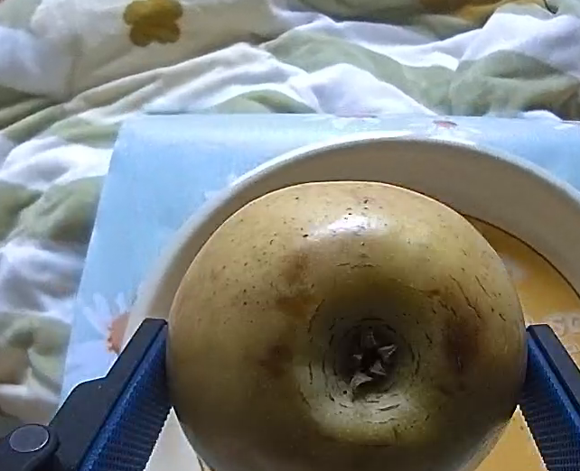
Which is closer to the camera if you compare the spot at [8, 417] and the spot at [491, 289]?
the spot at [491, 289]
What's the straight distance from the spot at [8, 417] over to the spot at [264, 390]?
18.2 in
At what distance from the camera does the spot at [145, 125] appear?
11.0 in
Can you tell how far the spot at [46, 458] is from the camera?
2.8 in
